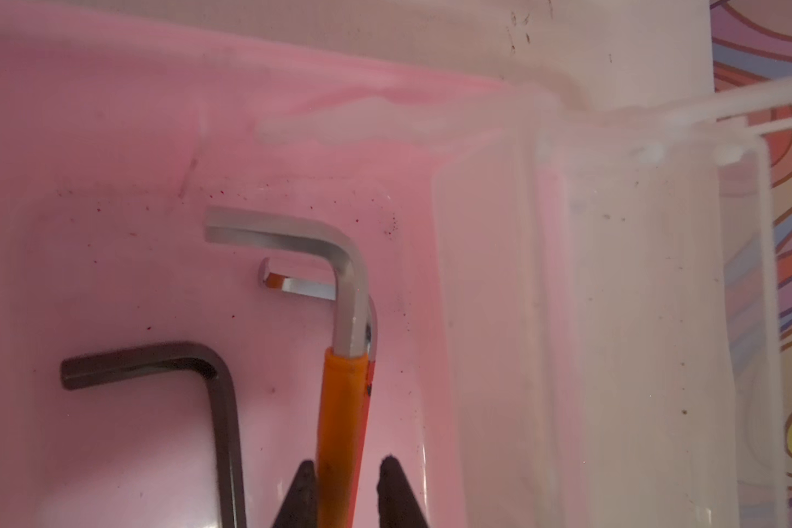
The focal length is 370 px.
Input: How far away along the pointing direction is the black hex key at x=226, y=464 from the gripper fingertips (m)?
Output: 0.021 metres.
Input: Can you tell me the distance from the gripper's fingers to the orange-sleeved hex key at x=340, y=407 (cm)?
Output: 2.1 centimetres.
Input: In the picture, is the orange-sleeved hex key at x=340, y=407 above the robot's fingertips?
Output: Yes.
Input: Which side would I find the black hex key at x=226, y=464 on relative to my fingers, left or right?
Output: Left.
